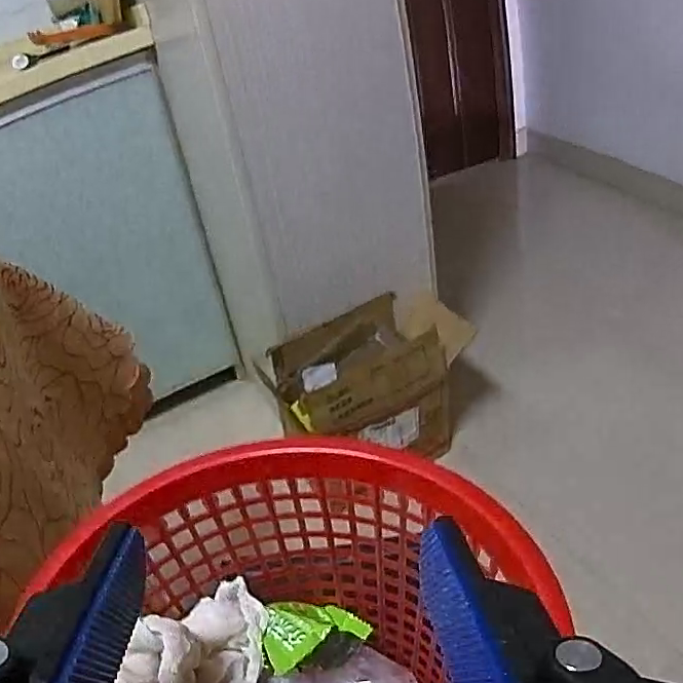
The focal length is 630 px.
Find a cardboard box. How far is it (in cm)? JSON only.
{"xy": [377, 366], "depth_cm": 98.2}
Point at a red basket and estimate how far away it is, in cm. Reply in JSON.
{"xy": [314, 519], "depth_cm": 28.9}
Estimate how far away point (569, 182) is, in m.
1.924
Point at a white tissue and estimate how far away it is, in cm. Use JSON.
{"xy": [199, 657], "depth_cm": 24.8}
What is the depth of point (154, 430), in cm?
134.8
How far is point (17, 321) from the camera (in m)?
0.503
